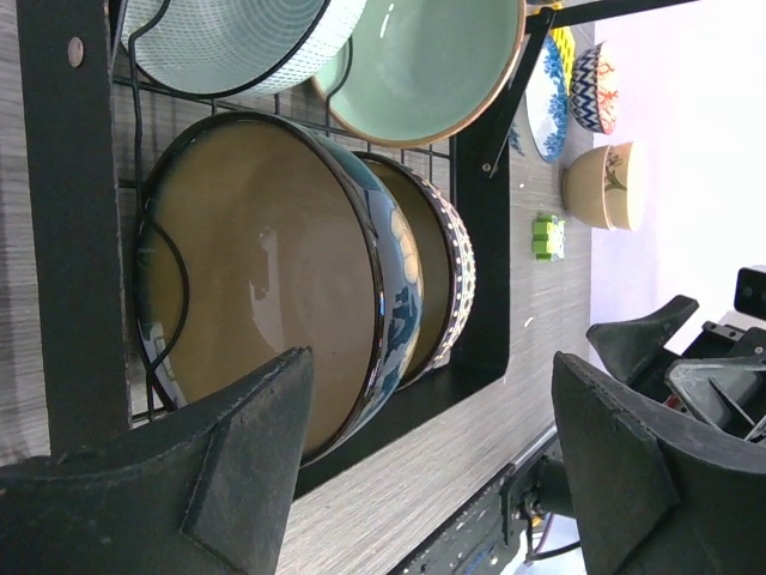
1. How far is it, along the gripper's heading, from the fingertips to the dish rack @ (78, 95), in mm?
53mm ahead.
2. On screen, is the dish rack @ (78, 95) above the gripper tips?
Yes.
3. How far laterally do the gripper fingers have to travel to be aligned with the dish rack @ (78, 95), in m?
0.099m to the left, more or less.
